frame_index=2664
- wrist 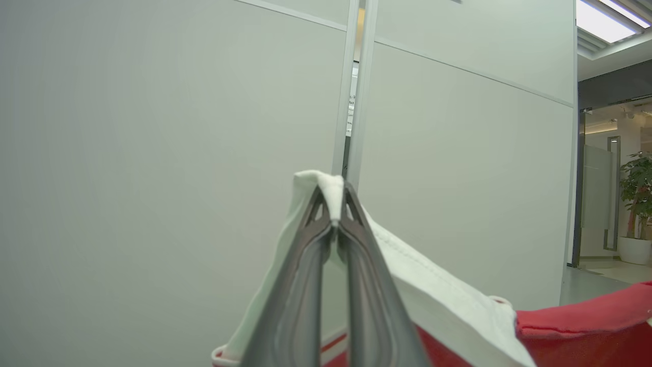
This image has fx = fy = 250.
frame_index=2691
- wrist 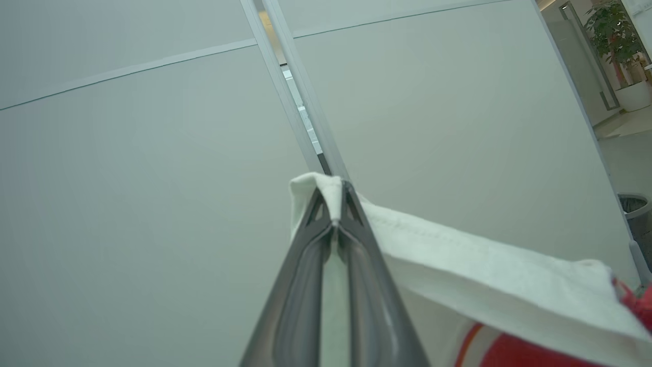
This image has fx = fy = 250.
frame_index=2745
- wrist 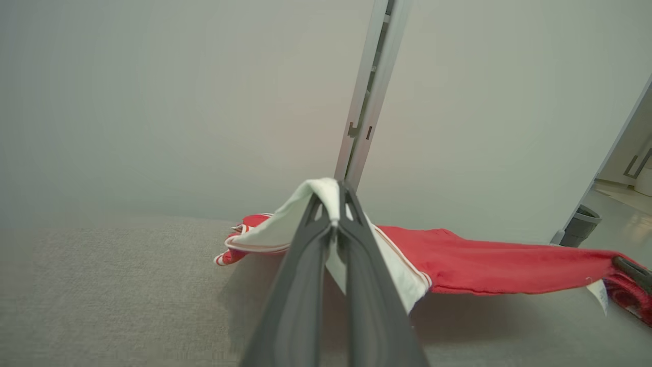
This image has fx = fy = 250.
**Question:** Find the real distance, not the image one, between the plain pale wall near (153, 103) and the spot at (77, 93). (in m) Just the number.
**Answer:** 0.145

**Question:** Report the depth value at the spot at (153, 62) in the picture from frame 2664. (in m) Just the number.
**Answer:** 0.581

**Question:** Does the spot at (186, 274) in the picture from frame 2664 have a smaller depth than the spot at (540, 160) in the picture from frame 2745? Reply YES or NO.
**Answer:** YES

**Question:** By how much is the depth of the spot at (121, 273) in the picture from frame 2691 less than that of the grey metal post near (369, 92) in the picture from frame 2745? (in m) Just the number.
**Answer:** 0.153

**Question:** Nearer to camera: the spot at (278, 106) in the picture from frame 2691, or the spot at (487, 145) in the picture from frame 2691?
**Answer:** spot at (278, 106) in the picture from frame 2691

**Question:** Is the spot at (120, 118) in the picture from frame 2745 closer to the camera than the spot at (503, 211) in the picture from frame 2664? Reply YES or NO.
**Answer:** YES

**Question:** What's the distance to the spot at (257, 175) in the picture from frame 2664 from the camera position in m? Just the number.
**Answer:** 0.644

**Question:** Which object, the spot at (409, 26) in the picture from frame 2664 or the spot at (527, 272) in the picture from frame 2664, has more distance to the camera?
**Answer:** spot at (527, 272) in the picture from frame 2664

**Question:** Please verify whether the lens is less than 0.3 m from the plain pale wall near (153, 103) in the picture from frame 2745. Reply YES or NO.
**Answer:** NO

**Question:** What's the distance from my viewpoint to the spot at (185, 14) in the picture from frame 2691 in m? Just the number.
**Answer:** 0.568

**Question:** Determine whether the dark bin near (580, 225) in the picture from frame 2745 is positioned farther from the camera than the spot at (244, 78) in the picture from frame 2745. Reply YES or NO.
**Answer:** YES

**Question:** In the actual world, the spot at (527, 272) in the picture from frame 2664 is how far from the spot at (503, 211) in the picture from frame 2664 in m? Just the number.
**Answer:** 0.267

